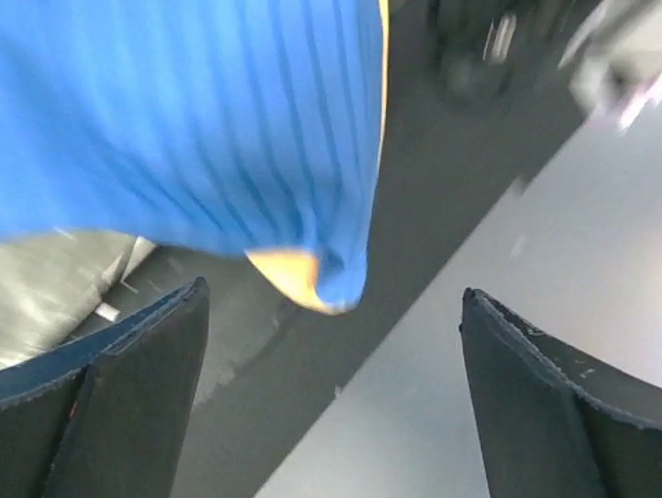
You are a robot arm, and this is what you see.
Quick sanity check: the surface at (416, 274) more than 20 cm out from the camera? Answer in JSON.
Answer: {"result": true}
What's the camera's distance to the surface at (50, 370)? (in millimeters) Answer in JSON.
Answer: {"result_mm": 89}
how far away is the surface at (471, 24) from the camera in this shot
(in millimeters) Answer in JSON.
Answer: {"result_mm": 259}
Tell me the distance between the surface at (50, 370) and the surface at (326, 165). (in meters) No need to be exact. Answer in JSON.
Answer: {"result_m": 0.15}
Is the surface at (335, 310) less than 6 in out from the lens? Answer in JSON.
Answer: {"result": false}
